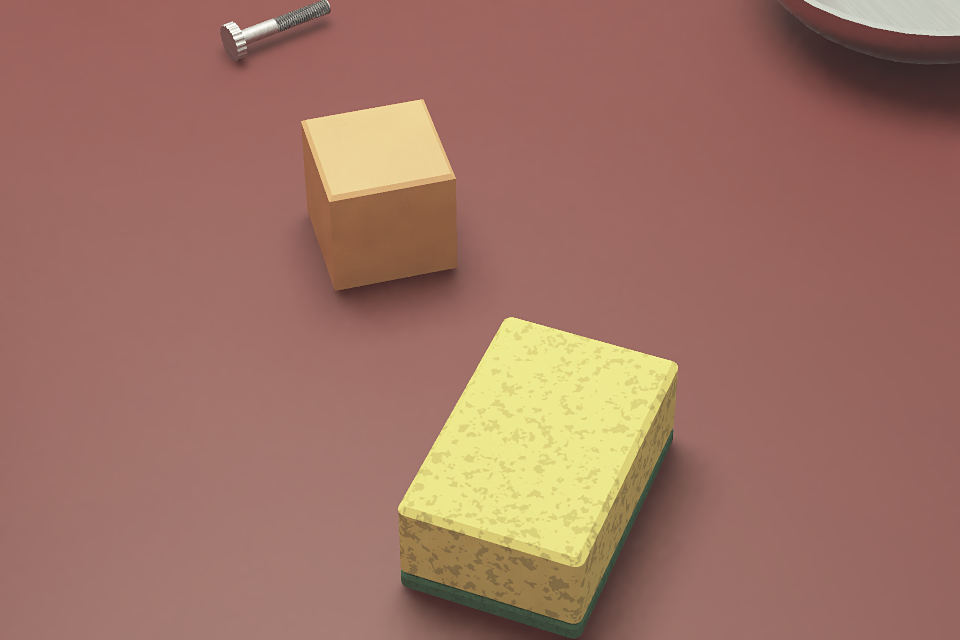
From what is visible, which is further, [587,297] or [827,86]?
[827,86]

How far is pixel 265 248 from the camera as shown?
0.854 m

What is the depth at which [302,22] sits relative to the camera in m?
0.936

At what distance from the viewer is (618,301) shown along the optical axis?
2.737 feet

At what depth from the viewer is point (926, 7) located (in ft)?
3.100

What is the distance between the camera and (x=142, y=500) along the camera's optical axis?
2.528 ft

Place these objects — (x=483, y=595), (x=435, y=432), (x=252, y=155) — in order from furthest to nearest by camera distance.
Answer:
(x=252, y=155) > (x=435, y=432) > (x=483, y=595)

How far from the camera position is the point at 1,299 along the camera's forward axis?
32.93 inches

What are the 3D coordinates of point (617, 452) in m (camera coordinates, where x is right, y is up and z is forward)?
(0.041, -0.040, 0.735)

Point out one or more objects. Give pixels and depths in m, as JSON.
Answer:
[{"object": "block", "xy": [380, 194], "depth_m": 0.812}, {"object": "sponge", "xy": [538, 476], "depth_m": 0.729}]

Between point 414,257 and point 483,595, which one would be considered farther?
point 414,257

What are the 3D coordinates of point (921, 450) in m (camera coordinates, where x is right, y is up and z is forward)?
(0.141, -0.042, 0.784)

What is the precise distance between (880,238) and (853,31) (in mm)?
83

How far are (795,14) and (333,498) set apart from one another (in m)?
0.272

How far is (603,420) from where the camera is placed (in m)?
0.745

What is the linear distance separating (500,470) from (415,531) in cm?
3.1

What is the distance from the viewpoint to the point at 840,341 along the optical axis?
2.690ft

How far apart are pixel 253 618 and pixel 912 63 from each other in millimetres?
353
